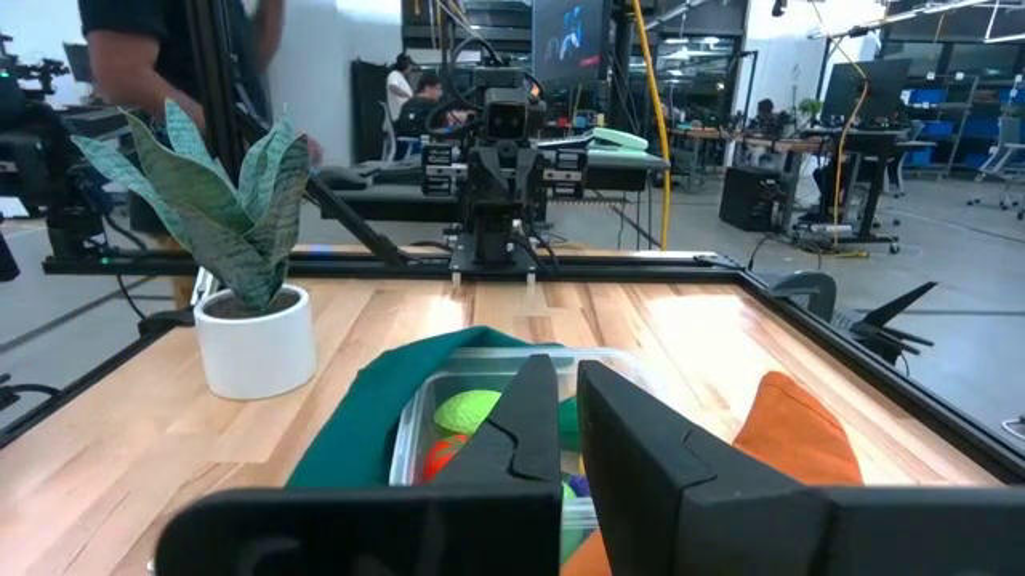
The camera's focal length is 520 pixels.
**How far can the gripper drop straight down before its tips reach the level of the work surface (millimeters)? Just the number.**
198

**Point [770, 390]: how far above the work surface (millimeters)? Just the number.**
44

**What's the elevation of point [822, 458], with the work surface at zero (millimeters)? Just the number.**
19

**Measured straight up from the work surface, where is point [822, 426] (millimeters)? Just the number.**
29

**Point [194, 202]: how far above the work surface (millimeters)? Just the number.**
173

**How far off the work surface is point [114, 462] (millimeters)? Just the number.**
0

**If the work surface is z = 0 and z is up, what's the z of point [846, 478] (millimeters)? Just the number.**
18

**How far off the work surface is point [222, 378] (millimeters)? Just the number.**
20

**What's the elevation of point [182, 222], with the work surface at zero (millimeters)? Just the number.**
159

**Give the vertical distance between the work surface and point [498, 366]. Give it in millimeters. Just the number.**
60

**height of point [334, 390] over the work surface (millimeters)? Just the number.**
0

